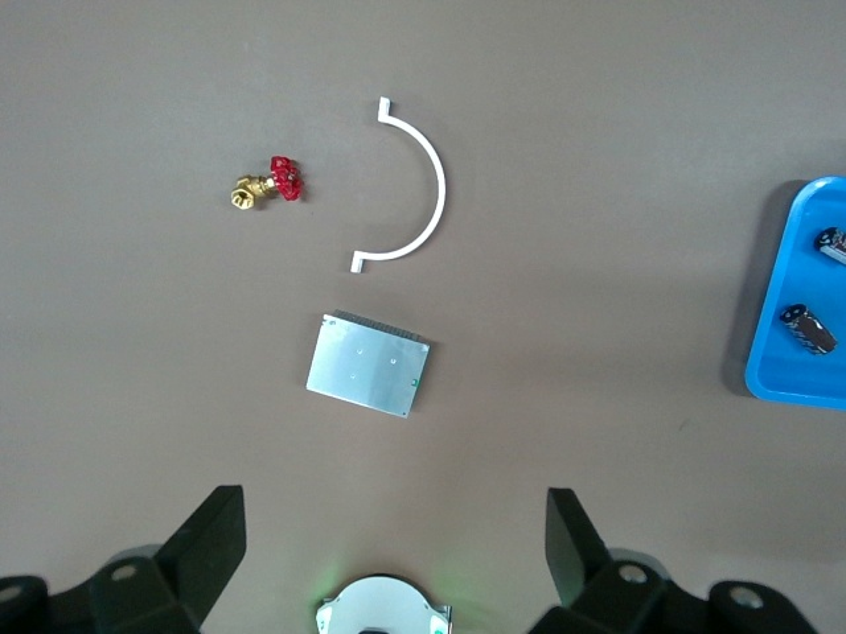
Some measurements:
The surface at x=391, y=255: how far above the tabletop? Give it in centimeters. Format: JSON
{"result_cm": 2.1}
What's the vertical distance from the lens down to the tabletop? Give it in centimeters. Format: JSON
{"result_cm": 61.9}
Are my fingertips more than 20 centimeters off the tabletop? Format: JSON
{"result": true}
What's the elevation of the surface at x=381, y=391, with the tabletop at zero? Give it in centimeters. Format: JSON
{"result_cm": 3.8}
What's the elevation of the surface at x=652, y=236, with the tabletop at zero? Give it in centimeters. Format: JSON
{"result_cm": 0.0}
